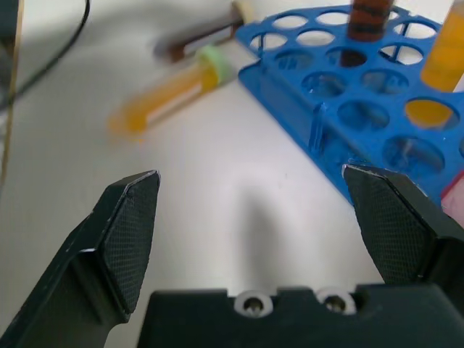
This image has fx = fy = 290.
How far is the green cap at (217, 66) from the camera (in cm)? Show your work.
Actual size ≈ 3.4 cm
Edge pixels: (203, 48), (228, 79)
Size in pixels = √((228 - 203)² + (79 - 48)²) = 40 px
Distance from the camera = focal length · actual size / size in pixels = 290 · 3.4 / 40 = 24.6 cm
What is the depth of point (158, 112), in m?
0.233
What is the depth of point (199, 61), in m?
0.247
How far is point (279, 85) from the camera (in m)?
0.192
